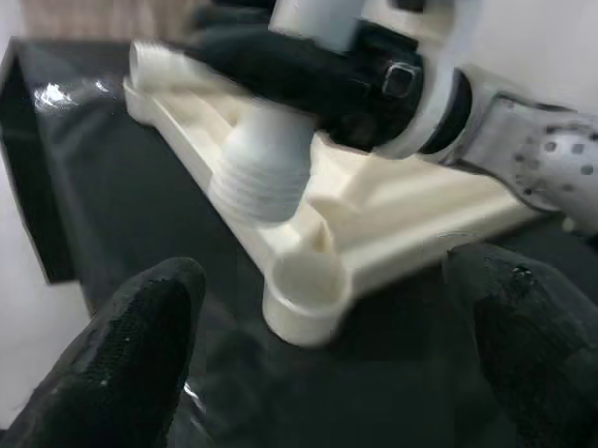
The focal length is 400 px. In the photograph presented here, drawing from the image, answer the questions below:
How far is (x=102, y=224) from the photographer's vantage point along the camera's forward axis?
280 millimetres

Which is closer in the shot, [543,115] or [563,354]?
[563,354]

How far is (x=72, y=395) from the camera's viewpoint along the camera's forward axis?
56 mm

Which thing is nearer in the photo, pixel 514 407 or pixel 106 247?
pixel 514 407

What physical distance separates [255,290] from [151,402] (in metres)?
0.198

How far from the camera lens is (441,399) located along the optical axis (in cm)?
23.6

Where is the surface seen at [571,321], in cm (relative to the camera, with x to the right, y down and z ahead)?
(4.4, 1.6, 6.2)

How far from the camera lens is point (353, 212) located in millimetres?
304

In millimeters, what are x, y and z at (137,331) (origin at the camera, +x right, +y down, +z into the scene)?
(-28, 19, 66)

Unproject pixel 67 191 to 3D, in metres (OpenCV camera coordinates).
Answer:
(-0.178, -0.025, 0.296)

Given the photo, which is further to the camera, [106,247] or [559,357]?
[106,247]

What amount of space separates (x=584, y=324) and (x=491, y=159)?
0.584 feet

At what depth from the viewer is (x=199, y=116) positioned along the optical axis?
1.271ft

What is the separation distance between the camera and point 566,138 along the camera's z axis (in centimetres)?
20.3

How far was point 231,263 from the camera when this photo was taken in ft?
0.908

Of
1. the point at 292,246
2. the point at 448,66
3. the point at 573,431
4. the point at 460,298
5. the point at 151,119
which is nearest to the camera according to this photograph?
the point at 573,431

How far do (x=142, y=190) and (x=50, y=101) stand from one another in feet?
0.554

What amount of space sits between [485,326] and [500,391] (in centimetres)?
1.2

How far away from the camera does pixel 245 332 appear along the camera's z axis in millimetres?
241

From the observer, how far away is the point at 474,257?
88 mm

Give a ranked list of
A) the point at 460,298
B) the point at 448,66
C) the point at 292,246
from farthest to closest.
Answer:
the point at 292,246, the point at 448,66, the point at 460,298

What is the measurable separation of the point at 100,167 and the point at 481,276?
1.057ft
